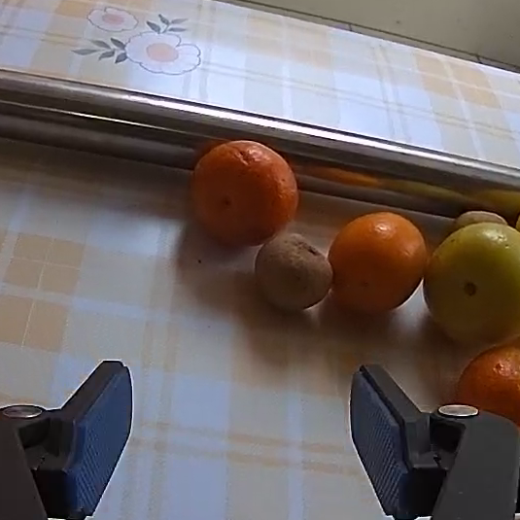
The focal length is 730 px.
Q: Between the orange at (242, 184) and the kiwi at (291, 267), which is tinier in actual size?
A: The kiwi
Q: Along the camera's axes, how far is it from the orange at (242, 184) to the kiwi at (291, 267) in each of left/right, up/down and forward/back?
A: Right by 1.6 cm, down by 2.9 cm, back by 1.1 cm
